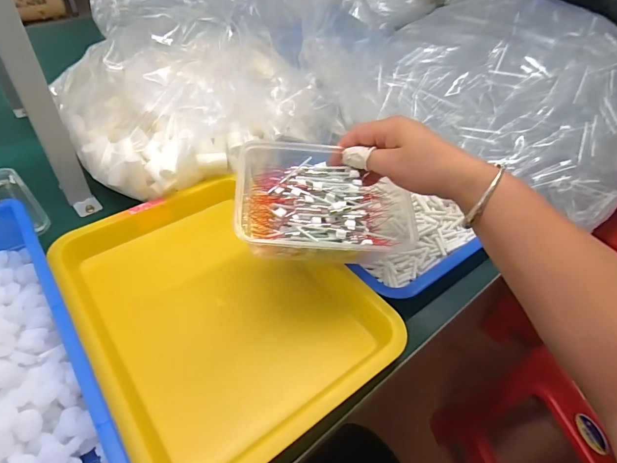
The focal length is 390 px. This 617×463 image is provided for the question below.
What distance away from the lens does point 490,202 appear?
33.2 cm

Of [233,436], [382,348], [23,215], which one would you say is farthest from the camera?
[23,215]

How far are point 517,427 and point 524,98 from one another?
0.751m

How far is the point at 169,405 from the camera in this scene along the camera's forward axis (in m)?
0.349

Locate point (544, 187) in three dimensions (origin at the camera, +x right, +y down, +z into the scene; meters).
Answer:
(0.271, -0.051, 0.469)

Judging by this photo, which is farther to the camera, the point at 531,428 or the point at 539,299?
the point at 531,428

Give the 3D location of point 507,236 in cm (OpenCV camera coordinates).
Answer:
(16.1, 0.4, 32.7)

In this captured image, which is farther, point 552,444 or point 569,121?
point 552,444

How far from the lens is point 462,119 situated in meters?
0.521

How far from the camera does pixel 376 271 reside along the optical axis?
18.03 inches

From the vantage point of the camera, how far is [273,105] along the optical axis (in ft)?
1.701

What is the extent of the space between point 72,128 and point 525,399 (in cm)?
101.4

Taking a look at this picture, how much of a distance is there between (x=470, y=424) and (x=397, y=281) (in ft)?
1.990

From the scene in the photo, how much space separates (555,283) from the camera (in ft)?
1.014

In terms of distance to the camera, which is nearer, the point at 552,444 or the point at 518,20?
the point at 518,20

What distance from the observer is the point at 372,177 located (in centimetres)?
43.0

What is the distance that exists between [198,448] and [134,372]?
0.311 feet

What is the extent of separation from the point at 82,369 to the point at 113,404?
0.038 metres

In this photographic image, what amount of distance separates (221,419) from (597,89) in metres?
0.616

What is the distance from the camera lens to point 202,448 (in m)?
0.326

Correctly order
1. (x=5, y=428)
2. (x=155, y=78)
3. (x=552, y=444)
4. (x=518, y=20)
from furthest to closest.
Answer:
(x=552, y=444) > (x=518, y=20) > (x=155, y=78) > (x=5, y=428)

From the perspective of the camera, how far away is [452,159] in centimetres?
34.5

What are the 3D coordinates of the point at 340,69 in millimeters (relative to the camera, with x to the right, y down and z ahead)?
(41, -214, 516)
